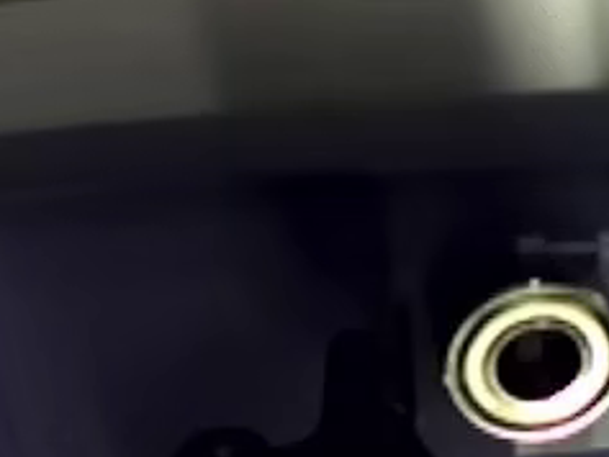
The bearing near 538,363 has a depth from the camera of 17.7 centimeters.
The tray near 57,286 has a depth from the camera of 18.6 centimeters.
Point 497,291 has a depth from the camera of 17.2 centimeters.
Point 116,219 has a depth from the camera of 18.0 centimeters.
